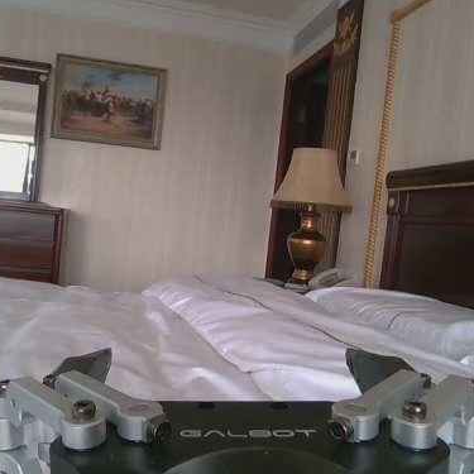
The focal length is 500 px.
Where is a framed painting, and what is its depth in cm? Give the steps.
Location: (109, 103)
Edges: (55, 95), (161, 108)
Apparent size = √((161 - 55)² + (108 - 95)²) = 107 px
Actual size ≈ 77.7 cm
Depth = focal length · actual size / apparent size = 500 · 77.7 / 107 = 363.1 cm
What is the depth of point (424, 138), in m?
2.103
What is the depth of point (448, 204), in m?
1.852
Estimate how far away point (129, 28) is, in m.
3.654
